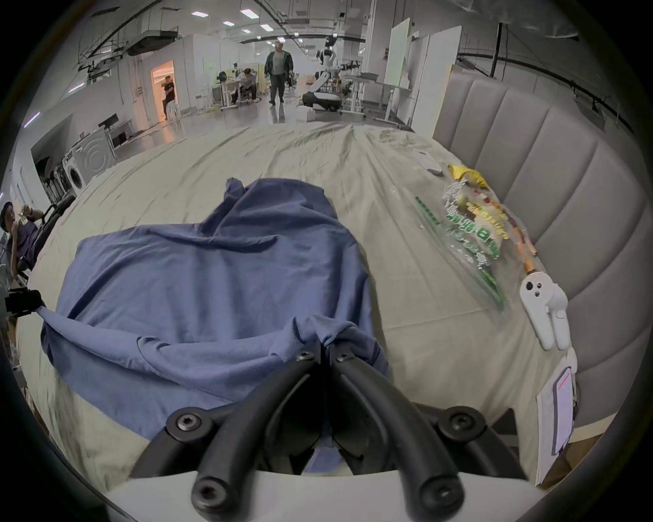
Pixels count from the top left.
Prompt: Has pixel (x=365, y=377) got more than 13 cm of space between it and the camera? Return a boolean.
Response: False

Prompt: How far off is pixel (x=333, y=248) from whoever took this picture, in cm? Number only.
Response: 21.3

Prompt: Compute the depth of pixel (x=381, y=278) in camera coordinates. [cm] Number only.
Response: 21.9

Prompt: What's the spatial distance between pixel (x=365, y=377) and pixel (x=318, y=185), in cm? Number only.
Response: 31.9

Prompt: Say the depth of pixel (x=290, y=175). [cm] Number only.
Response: 34.7

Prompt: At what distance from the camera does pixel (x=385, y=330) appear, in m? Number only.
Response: 0.182

